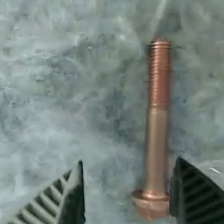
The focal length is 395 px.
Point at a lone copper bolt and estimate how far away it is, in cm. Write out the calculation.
Position in the image: (155, 121)
Edges: (150, 218), (153, 41)
Apparent size = sqrt((153 - 150)**2 + (218 - 41)**2) = 177 px
Real size ~ 7.3 cm
Distance from the camera = focal length * real size / apparent size = 395 * 7.3 / 177 = 16.3 cm
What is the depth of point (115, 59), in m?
0.162
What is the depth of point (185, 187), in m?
0.121
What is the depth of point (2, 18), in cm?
15.7
